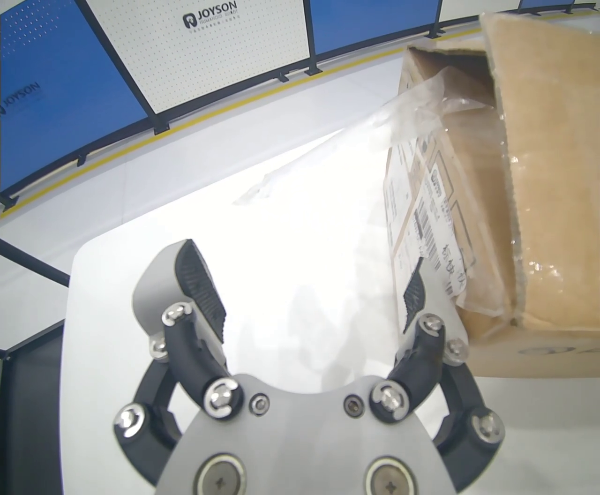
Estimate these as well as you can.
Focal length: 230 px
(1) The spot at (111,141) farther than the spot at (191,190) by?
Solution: Roughly 0.38 meters
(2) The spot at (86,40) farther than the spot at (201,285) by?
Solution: Roughly 1.17 meters
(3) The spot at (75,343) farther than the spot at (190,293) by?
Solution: Roughly 0.16 meters
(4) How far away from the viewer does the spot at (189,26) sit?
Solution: Roughly 1.46 meters
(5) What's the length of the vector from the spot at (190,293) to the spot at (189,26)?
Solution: Roughly 2.23 meters
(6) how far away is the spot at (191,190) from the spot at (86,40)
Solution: Roughly 1.22 meters
